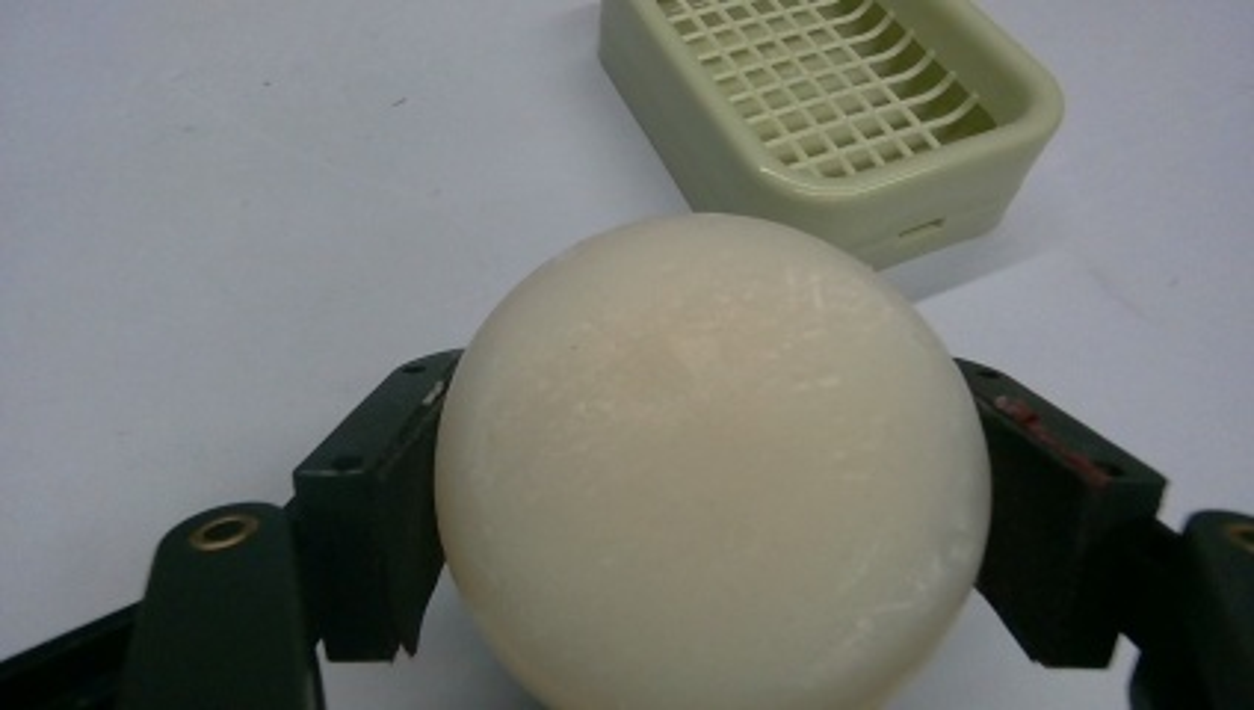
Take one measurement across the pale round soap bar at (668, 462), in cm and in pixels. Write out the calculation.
Actual size ≈ 6.1 cm
Opposite edges: (439, 462), (986, 462)
Apparent size = 986 - 439 = 547 px
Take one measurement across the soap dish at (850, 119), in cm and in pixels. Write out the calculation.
Actual size ≈ 9.9 cm
Opposite edges: (649, 134), (1051, 134)
Apparent size = 1051 - 649 = 402 px
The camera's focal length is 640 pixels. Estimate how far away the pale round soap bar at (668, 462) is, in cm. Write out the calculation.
Depth = focal length · actual size / apparent size = 640 · 6.1 / 547 = 7.1 cm
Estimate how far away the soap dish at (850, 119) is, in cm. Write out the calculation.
Depth = focal length · actual size / apparent size = 640 · 9.9 / 402 = 15.8 cm
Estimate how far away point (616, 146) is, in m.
0.187
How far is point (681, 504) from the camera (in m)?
0.065
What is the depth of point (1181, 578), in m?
0.061
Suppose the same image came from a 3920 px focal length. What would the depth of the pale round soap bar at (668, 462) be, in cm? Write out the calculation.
Depth = focal length · actual size / apparent size = 3920 · 6.1 / 547 = 43.7 cm
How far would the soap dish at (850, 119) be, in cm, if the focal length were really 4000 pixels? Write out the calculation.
Depth = focal length · actual size / apparent size = 4000 · 9.9 / 402 = 98.5 cm
